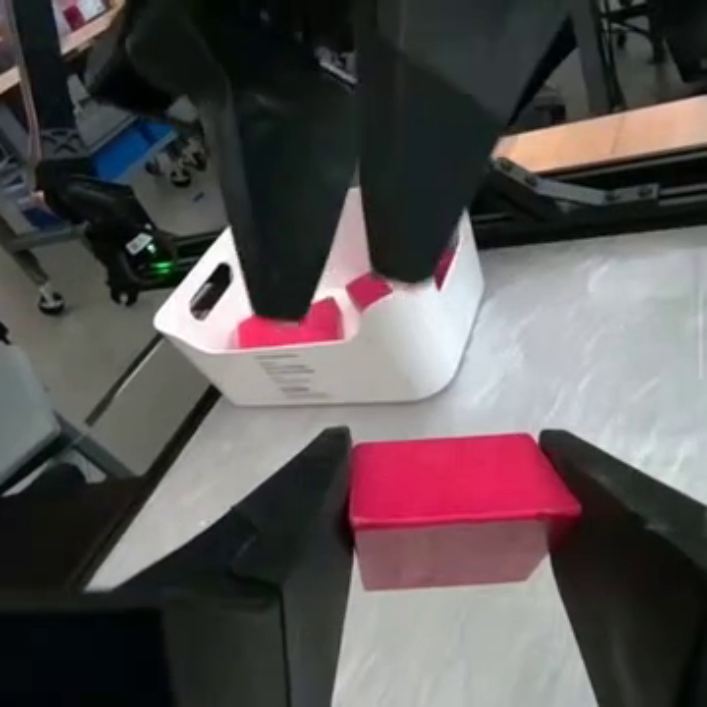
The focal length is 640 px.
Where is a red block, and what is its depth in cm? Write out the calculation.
Position in the image: (452, 486)
Endpoints: (348, 518), (579, 504)
Apparent size = √((579 − 348)² + (518 − 504)²) = 231 px
True size ≈ 3.1 cm
Depth = focal length × true size / apparent size = 640 × 3.1 / 231 = 8.6 cm
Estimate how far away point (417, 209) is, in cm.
10.9
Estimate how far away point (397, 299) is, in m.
0.347
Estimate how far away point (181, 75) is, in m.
0.150
